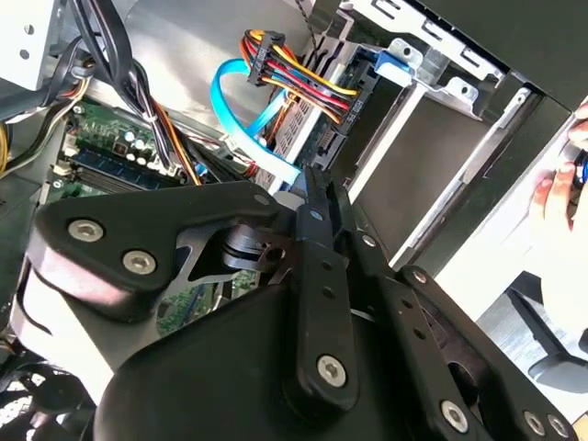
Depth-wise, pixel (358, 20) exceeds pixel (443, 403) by 11cm.
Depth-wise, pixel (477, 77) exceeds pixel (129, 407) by 11cm.
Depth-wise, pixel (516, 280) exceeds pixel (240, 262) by 73cm.
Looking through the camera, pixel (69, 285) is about 7cm away.
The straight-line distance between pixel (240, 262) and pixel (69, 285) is 5cm.
